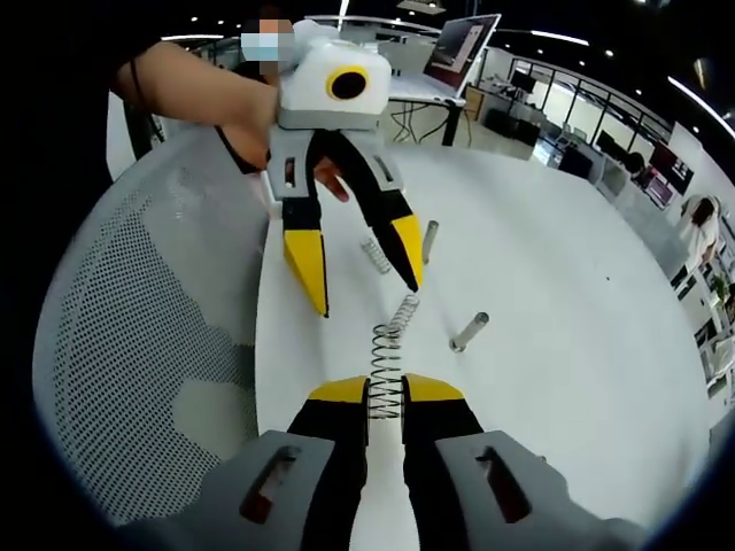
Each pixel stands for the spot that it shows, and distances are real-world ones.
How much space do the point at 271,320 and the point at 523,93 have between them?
5.67m

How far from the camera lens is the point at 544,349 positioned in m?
0.23

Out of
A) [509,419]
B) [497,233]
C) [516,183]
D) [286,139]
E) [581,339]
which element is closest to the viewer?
[286,139]

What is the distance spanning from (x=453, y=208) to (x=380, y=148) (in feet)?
0.83

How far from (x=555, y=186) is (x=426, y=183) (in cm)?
49.6

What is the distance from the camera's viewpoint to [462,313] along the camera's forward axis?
251 mm

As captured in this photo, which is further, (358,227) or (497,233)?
(497,233)

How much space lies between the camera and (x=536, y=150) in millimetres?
3770

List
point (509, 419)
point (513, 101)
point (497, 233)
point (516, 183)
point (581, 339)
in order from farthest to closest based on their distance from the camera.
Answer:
1. point (513, 101)
2. point (516, 183)
3. point (497, 233)
4. point (581, 339)
5. point (509, 419)

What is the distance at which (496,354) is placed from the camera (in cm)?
22.2

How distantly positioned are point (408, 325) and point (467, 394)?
9.1 centimetres

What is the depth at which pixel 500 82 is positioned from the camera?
356.1cm

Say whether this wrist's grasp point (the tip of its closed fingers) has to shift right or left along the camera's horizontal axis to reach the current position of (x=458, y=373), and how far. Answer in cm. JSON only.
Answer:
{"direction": "right", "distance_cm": 7.2}

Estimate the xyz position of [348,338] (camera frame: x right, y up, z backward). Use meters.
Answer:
(-0.028, -0.064, -0.220)

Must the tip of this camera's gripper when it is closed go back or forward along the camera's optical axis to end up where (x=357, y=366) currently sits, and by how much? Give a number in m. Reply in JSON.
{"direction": "forward", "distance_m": 0.077}

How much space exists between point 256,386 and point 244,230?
7.23 inches

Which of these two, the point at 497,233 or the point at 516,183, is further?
the point at 516,183

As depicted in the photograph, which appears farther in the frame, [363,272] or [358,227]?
[358,227]

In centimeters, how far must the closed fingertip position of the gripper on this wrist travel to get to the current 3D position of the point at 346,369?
8.5

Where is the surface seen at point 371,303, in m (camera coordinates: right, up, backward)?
(-0.007, -0.034, -0.248)

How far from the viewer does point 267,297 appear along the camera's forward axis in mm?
235

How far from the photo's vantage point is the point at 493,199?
430 mm

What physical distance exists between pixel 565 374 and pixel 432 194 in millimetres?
349

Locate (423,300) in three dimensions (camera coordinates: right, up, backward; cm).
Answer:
(4.9, -3.2, -25.8)

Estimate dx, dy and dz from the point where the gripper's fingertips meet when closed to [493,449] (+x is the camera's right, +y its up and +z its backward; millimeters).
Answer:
(27, 13, 78)

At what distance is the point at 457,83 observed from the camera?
0.39 metres

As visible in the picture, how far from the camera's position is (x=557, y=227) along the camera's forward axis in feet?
1.34
